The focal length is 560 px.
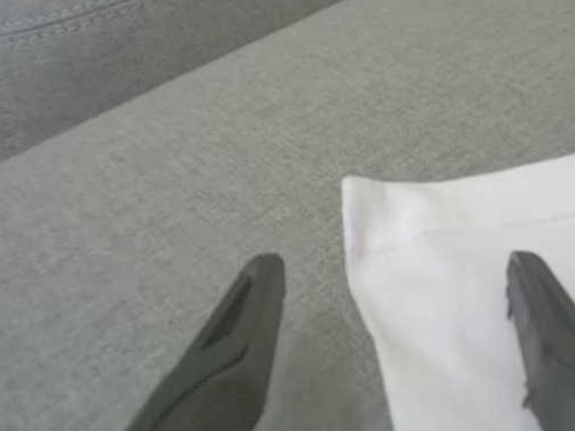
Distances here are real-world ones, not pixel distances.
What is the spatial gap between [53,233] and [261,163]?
5.6 centimetres

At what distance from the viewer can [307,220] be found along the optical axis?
14.1 cm

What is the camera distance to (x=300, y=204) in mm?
145

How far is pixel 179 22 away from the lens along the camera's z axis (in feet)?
1.077

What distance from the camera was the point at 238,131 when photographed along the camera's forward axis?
0.559ft

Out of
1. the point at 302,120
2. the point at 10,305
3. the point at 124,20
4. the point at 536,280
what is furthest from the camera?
the point at 124,20

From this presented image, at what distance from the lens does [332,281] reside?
0.127m

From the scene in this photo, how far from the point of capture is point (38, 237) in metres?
0.157

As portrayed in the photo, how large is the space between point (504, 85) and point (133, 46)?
222 millimetres

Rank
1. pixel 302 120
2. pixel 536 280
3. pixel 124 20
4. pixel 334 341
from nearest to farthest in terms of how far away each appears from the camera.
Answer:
pixel 536 280
pixel 334 341
pixel 302 120
pixel 124 20

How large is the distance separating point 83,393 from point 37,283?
36mm

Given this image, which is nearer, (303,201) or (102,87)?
(303,201)

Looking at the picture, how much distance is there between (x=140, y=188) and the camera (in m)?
0.161

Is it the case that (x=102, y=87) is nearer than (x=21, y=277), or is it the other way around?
(x=21, y=277)

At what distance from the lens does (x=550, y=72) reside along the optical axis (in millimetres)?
162

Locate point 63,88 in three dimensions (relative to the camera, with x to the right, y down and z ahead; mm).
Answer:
(-114, -66, 316)

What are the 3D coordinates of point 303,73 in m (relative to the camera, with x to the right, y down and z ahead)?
(0.006, -0.046, 0.184)

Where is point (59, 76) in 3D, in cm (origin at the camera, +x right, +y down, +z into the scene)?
(-11.5, -7.2, 31.4)

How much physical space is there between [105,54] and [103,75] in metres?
0.011

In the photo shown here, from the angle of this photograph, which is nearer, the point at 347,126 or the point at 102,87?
the point at 347,126

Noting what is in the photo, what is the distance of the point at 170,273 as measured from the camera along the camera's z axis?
0.139 m

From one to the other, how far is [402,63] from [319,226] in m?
0.071

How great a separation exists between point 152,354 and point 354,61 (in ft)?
0.365
